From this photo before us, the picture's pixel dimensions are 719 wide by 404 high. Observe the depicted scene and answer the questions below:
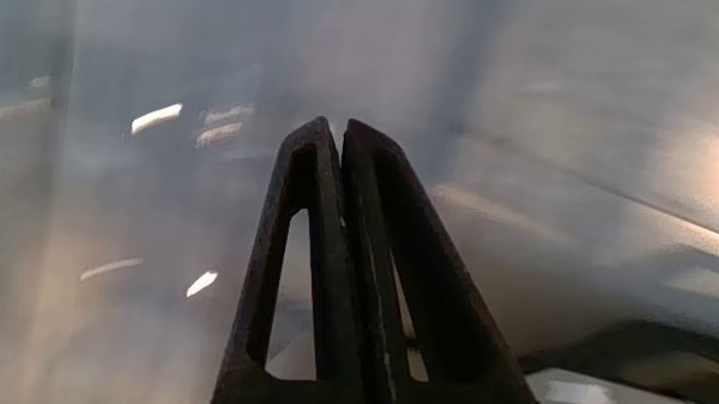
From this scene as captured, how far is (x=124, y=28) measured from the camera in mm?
376

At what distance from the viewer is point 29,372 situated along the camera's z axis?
0.411 meters

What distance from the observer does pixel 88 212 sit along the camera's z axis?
0.400 meters

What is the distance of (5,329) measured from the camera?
0.390 metres

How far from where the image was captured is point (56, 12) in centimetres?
34.9

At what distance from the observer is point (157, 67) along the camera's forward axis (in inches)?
15.66

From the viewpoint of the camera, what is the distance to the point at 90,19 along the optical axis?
1.187 feet

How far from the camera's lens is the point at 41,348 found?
1.344 ft

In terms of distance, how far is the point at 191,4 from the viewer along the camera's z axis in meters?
0.399
